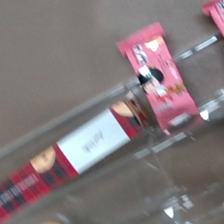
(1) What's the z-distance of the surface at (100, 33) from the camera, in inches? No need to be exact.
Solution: 21 in.
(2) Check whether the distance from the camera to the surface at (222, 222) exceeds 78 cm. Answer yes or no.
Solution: No.
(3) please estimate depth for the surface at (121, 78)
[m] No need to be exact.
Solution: 0.53 m.
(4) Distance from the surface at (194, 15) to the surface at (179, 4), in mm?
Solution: 24 mm.
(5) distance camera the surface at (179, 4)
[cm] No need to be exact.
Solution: 50 cm.
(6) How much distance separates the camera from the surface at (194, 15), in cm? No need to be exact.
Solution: 50 cm.
